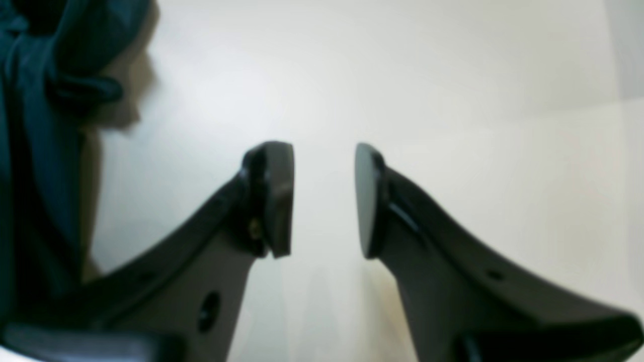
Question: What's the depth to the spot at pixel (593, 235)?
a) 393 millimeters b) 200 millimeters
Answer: b

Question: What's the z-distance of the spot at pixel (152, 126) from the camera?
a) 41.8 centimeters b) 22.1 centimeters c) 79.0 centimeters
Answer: b

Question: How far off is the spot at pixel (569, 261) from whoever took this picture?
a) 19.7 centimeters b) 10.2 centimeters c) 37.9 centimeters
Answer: a

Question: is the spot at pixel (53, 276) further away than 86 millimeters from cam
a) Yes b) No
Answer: a

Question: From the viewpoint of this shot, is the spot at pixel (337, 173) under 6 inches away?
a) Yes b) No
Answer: b

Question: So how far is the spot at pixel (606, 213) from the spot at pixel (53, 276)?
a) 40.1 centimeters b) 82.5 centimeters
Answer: a

